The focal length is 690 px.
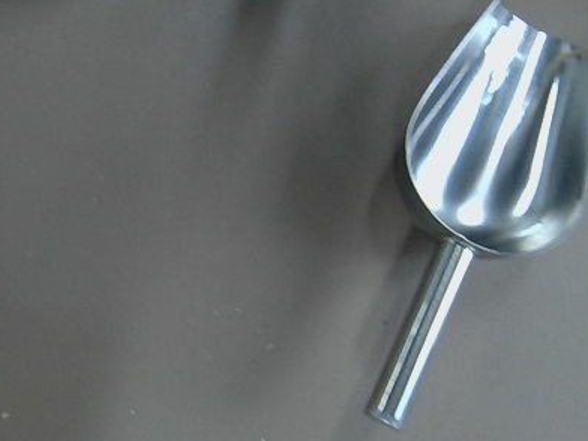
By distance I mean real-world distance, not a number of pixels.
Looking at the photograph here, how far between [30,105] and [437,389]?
0.263 meters

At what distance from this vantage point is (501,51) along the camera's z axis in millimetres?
385

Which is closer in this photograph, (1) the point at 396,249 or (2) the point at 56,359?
(2) the point at 56,359

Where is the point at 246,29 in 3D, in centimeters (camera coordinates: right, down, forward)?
(-2.6, -10.4, 37.9)

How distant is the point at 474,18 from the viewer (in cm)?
40.3

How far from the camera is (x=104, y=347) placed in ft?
1.147

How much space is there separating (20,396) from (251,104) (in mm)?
195

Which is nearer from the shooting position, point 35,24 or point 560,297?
point 35,24

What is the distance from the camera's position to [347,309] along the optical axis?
14.75 inches

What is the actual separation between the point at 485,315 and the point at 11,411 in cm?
25.6

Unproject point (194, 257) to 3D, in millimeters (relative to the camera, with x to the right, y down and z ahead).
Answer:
(-53, 19, 362)

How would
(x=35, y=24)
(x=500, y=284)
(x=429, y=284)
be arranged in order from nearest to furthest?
(x=429, y=284), (x=35, y=24), (x=500, y=284)

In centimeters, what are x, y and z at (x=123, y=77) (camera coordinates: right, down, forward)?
(-9.1, -7.6, 36.4)

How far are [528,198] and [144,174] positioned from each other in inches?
7.80

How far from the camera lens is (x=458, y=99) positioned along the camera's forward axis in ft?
1.207

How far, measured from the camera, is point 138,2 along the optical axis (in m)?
0.369

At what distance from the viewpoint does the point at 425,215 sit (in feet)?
1.132

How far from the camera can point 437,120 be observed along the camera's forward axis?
359mm

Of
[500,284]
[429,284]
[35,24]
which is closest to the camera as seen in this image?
[429,284]

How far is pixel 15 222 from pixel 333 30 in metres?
0.200

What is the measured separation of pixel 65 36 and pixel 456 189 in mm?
219

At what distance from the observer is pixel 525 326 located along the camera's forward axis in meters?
0.392
